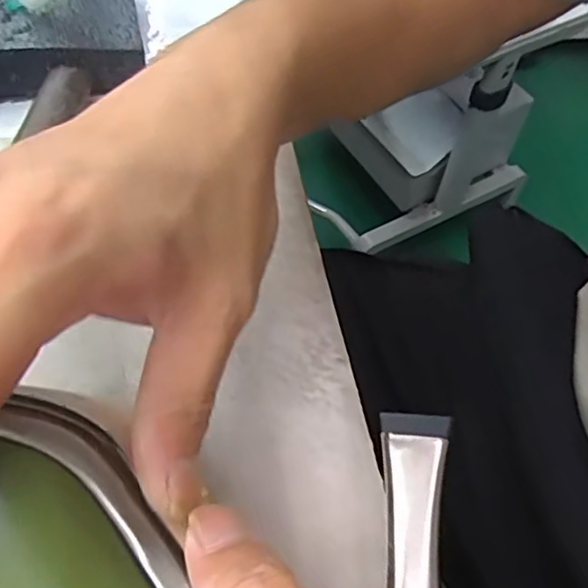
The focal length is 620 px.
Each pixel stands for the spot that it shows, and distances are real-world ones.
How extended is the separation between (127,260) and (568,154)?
1.222m

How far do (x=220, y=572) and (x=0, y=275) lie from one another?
3.58 inches

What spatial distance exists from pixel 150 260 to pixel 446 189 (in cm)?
100.8

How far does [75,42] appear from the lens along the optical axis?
318mm

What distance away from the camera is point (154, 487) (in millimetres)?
178

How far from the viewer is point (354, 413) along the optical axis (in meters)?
0.260

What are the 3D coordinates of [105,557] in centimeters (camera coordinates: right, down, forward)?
(-5.1, 7.0, 17.4)

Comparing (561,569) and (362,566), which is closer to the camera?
(362,566)

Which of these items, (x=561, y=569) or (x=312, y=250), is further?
(x=561, y=569)

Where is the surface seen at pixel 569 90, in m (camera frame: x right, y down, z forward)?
(0.520, -0.387, 1.146)

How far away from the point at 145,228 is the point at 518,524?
342 mm

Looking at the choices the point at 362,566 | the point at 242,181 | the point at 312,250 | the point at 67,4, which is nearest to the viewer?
the point at 242,181

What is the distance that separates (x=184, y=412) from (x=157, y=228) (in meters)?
0.055

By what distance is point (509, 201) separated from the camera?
121.0 cm

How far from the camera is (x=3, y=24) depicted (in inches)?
12.57

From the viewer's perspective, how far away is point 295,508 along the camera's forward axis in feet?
0.784

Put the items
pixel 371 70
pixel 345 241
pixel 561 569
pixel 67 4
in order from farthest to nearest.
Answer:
pixel 345 241 > pixel 561 569 > pixel 67 4 > pixel 371 70

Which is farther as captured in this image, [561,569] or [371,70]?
[561,569]

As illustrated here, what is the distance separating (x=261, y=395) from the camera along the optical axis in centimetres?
25.6

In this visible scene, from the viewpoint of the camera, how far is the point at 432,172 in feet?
3.449

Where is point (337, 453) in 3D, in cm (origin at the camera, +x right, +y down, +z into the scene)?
(1.7, 6.2, 25.1)

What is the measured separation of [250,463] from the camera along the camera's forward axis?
24.3 cm

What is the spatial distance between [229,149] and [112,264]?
0.166ft
